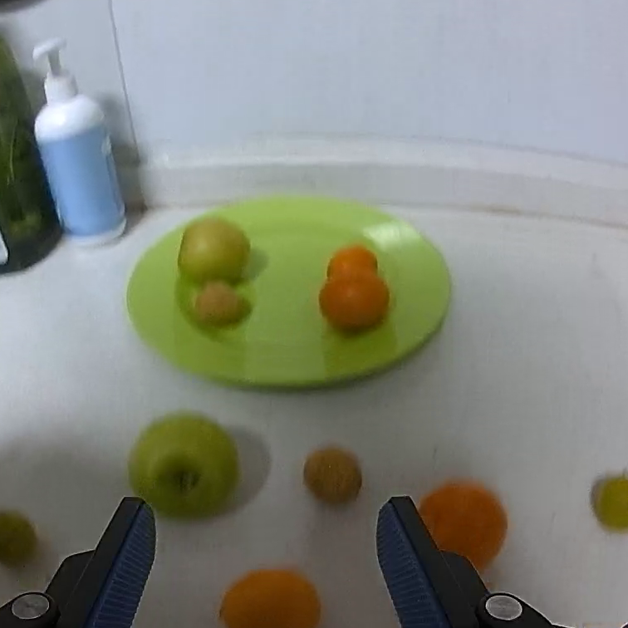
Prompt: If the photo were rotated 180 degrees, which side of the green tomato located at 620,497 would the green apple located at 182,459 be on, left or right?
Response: right

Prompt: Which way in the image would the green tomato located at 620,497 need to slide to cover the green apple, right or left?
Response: left

